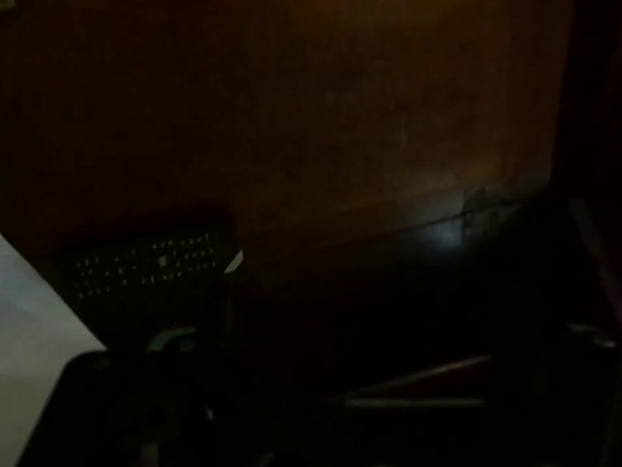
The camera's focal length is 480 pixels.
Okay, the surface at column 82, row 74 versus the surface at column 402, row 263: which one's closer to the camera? surface at column 82, row 74
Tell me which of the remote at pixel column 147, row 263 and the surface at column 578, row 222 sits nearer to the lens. remote at pixel column 147, row 263
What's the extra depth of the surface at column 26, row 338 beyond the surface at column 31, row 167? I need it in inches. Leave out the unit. 2.7
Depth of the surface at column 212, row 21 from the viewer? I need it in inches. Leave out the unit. 14.2
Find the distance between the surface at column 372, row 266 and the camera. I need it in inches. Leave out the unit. 20.3
